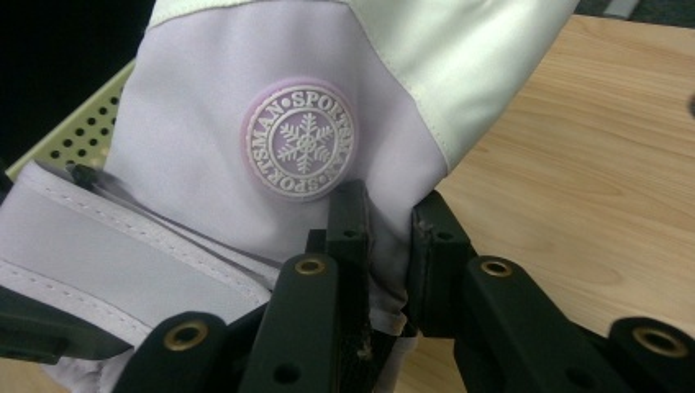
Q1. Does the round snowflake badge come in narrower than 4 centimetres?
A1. yes

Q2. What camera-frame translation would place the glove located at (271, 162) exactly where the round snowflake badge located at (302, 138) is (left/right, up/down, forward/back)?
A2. 0.8 centimetres to the right, then 0.6 centimetres up, then 0.1 centimetres back

